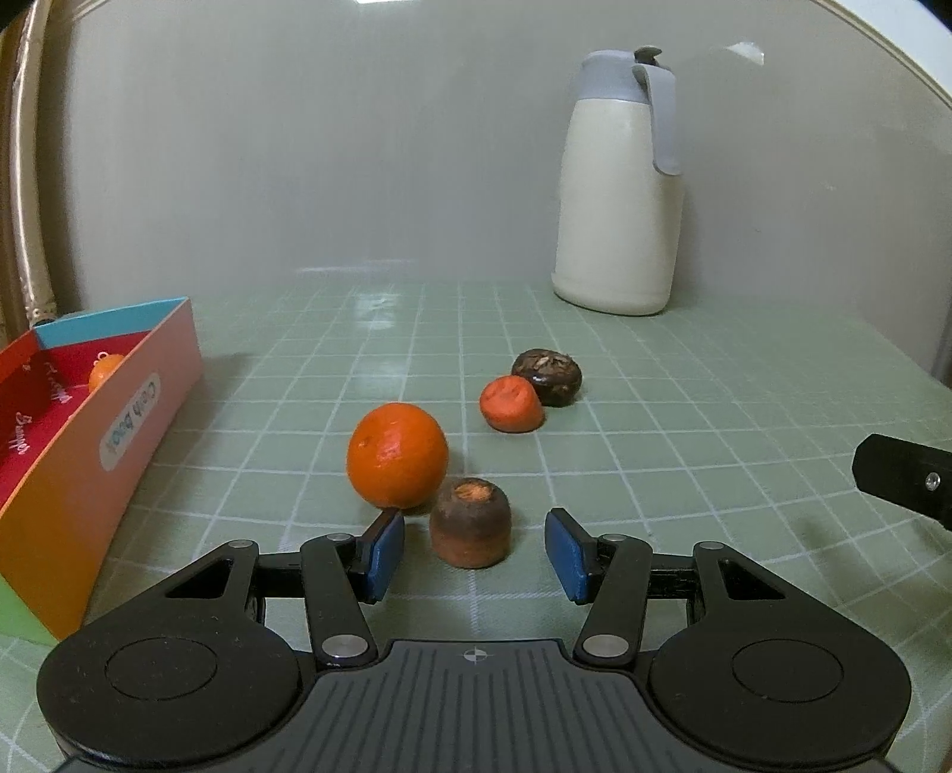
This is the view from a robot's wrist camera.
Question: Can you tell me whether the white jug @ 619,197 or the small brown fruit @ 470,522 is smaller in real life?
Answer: The small brown fruit.

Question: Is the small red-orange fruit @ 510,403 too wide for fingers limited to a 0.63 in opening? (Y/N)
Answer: Y.

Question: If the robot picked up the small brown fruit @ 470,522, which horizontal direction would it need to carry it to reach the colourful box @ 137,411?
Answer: Left.

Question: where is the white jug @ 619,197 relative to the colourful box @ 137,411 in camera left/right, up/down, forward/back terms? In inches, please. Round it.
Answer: Right by 12 in; up by 7 in; forward by 7 in.

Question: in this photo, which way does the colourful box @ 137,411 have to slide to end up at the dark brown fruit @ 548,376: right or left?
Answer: Right.

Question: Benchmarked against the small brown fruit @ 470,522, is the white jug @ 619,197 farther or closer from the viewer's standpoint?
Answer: Farther.

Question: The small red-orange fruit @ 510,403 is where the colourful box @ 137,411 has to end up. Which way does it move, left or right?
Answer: Right.

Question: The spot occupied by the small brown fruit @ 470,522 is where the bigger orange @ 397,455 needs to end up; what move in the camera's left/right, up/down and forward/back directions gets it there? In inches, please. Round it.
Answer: Right by 1 in; down by 1 in; back by 1 in.

